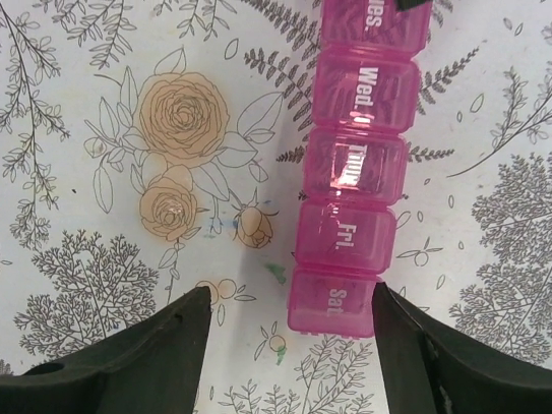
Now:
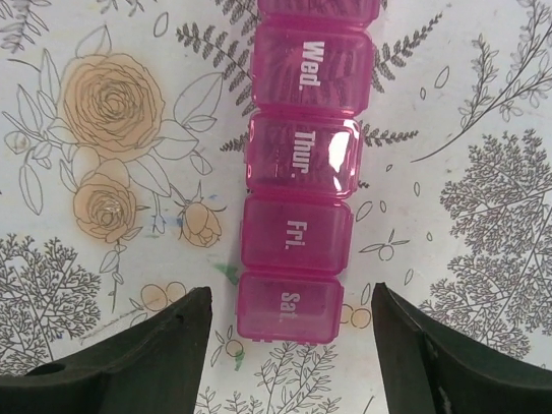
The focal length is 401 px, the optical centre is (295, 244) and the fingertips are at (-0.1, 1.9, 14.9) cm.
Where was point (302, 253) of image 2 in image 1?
[350, 254]
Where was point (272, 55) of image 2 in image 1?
[330, 78]
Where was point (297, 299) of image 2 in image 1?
[344, 295]
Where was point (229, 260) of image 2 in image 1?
[278, 261]
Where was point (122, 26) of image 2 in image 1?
[197, 49]
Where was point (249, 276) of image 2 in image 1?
[302, 273]
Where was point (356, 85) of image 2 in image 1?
[401, 107]
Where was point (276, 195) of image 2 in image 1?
[329, 201]
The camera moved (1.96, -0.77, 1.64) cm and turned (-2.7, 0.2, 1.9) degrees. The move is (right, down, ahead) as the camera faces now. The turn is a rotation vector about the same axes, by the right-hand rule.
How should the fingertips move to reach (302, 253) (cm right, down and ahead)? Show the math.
In image 1: (350, 254)
Lens distortion: small
With the camera's turn undone = (350, 254) rotated by (2.7, -0.2, -1.9) degrees = (349, 233)
Shift in x = 349 − 302 = 47 px
Pixels from centre = 349 − 295 = 54 px
Depth = (focal length × move right − pixels from centre × move ahead) / shift = (401 × 1.96 − 54 × 1.64) / 47 = (785.96 − 88.56) / 47 = 697.4 / 47 = 14.8 cm
Right of the camera = (x − centre x) × depth / focal length = (302 − 295) × 14.8 / 401 = 0.3 cm
Down from the camera = (y − centre y) × depth / focal length = (253 − 244) × 14.8 / 401 = 0.3 cm
From the fingertips = (right, down, depth) − fingertips = (0.3, 0.3, 14.8) − (-0.1, 1.9, 14.9) = (0.4, -1.6, -0.1) cm
Would the fingertips close on that exact spot? maybe
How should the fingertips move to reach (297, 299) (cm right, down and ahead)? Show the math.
In image 1: (344, 295)
Lens distortion: small
With the camera's turn undone = (344, 295) rotated by (2.7, -0.2, -1.9) degrees = (344, 274)
Shift in x = 344 − 297 = 47 px
Pixels from centre = 344 − 295 = 49 px
Depth = (focal length × move right − pixels from centre × move ahead) / shift = (401 × 1.96 − 49 × 1.64) / 47 = (785.96 − 80.36) / 47 = 705.6 / 47 = 15.0 cm
Right of the camera = (x − centre x) × depth / focal length = (297 − 295) × 15.0 / 401 = 0.1 cm
Down from the camera = (y − centre y) × depth / focal length = (299 − 244) × 15.0 / 401 = 2.1 cm
From the fingertips = (right, down, depth) − fingertips = (0.1, 2.1, 15.0) − (-0.1, 1.9, 14.9) = (0.2, 0.2, 0.1) cm
Would the fingertips close on that exact spot? yes
